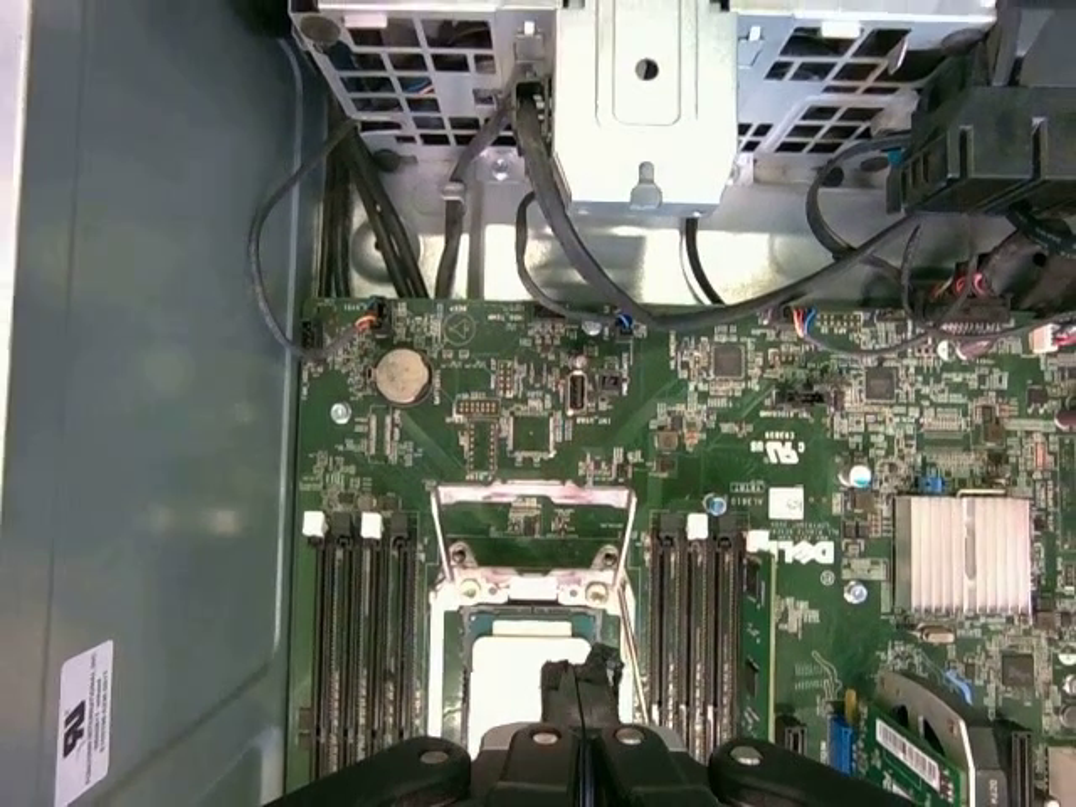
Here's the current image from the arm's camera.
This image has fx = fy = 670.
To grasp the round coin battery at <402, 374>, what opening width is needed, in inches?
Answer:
0.9 in
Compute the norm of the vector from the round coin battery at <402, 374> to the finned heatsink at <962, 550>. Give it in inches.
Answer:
8.5 in
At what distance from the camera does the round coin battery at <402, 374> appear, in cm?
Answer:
24.9 cm
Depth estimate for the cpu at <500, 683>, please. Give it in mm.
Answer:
240 mm
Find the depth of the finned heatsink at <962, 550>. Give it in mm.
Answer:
241 mm
